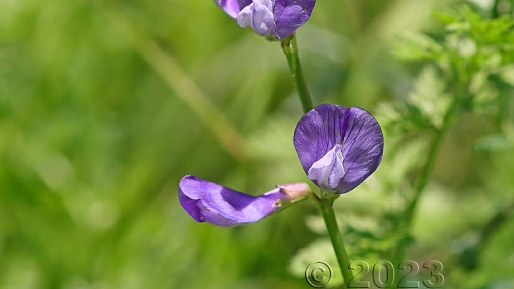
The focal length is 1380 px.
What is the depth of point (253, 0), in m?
0.18
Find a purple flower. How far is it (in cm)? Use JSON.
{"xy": [234, 201], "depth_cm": 18.5}
